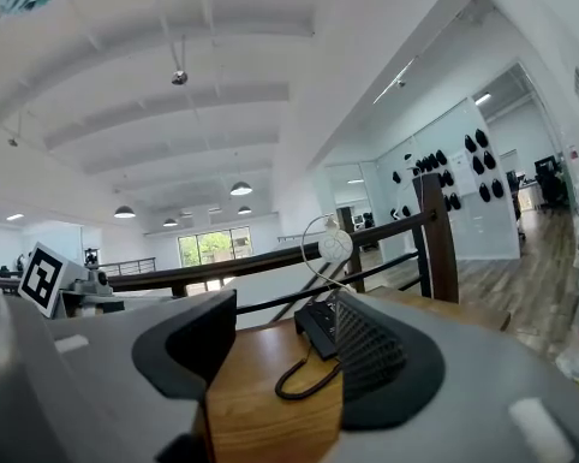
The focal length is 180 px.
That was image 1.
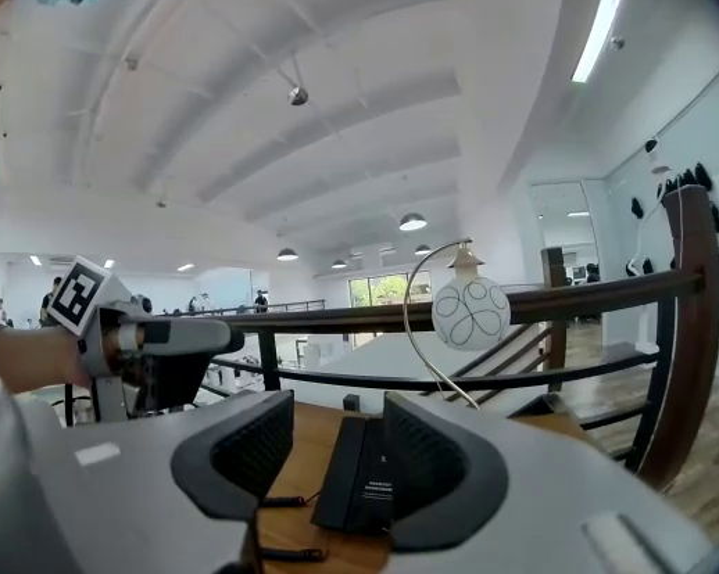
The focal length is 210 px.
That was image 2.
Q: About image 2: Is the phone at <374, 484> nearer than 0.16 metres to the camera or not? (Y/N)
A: N
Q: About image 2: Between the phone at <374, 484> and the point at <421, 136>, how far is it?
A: approximately 4.8 metres
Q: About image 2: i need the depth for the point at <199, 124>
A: approximately 2.3 metres
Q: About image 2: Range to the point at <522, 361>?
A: approximately 1.7 metres
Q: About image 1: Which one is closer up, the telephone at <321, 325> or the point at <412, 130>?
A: the telephone at <321, 325>
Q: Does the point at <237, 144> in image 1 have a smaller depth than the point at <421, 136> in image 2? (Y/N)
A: N
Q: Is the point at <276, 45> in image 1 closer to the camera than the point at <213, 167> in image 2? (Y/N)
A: Y
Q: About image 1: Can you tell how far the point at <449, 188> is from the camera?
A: approximately 2.7 metres
